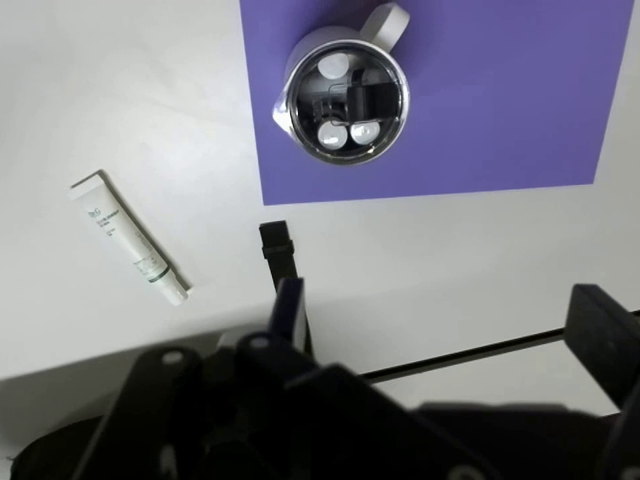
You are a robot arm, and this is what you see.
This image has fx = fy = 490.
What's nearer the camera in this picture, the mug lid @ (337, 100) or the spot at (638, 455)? The spot at (638, 455)
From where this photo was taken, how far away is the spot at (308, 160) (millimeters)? About 445 millimeters
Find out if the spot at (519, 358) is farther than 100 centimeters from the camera No
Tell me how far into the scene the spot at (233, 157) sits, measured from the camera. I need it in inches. About 17.4 inches
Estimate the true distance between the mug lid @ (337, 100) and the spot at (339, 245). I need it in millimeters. About 186 millimeters
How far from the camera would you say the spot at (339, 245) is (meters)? About 0.489 meters
